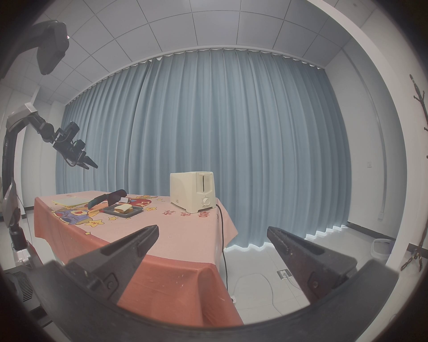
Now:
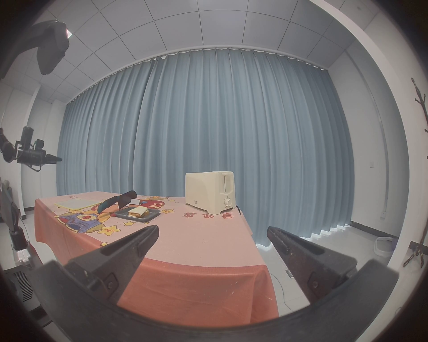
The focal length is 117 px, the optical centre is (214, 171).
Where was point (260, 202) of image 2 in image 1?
[252, 202]
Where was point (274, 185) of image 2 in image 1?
[266, 185]
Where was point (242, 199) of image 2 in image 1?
[235, 199]
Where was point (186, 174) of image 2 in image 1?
[171, 174]
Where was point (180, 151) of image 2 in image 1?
[173, 152]
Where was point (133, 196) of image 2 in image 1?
[123, 195]
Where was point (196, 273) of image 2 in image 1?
[149, 261]
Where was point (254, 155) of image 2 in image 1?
[246, 155]
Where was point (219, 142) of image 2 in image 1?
[211, 142]
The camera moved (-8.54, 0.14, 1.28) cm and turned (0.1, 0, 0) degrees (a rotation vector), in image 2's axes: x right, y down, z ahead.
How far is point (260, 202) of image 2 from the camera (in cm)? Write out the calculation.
In image 1: (252, 202)
Lens distortion: small
With the camera's turn undone = (252, 202) rotated by (-0.1, 0, 0) degrees = (252, 202)
Parallax in x = 252 - 260 = -8 px, too small to triangulate
Depth: about 121.9 cm
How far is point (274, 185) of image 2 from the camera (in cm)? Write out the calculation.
In image 1: (266, 185)
Lens distortion: small
With the camera's turn undone = (266, 185) rotated by (-0.1, 0, 0) degrees = (266, 185)
Parallax in x = 266 - 274 = -8 px, too small to triangulate
Depth: about 120.0 cm
